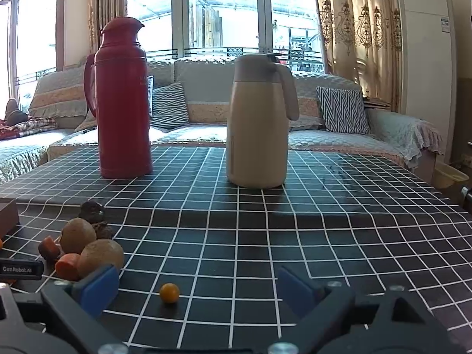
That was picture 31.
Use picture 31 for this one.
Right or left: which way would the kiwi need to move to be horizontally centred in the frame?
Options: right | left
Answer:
right
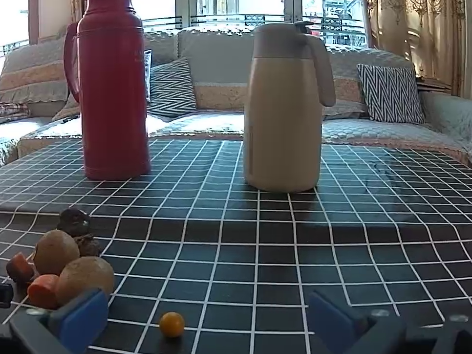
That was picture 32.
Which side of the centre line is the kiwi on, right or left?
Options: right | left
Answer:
left
